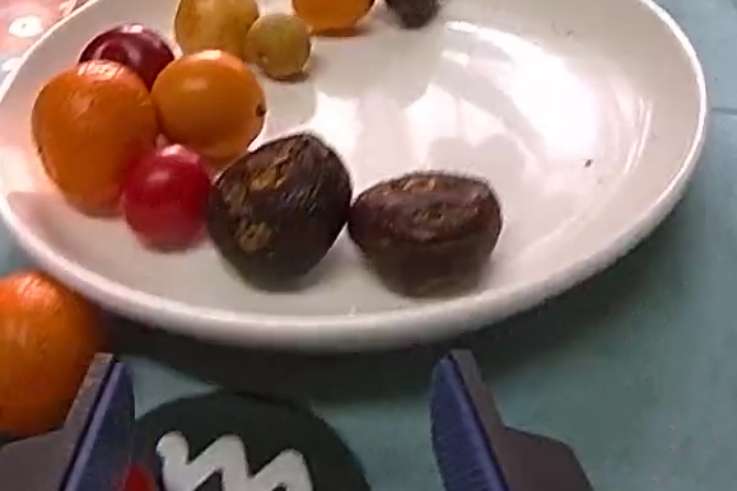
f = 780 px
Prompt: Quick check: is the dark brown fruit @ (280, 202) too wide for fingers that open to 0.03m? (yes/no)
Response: yes

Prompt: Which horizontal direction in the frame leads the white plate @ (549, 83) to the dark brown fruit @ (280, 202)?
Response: left

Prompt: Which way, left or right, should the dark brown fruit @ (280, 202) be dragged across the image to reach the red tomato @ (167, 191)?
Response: left

